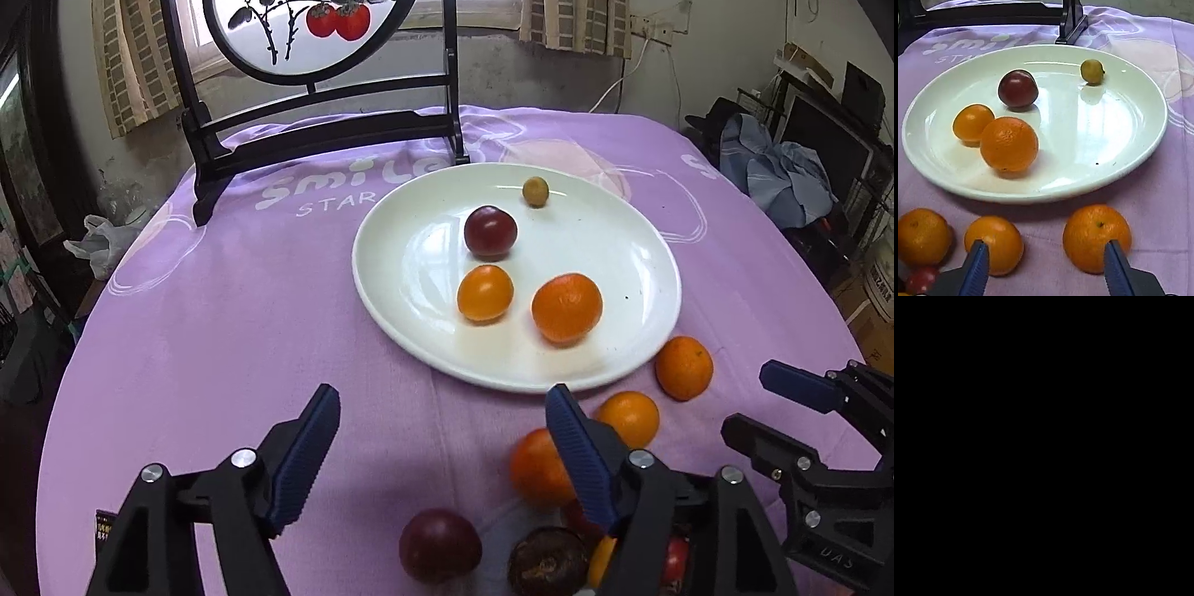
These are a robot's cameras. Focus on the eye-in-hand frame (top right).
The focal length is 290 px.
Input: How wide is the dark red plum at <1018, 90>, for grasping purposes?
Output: about 0.040 meters
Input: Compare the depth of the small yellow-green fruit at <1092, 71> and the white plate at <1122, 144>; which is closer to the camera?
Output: the white plate
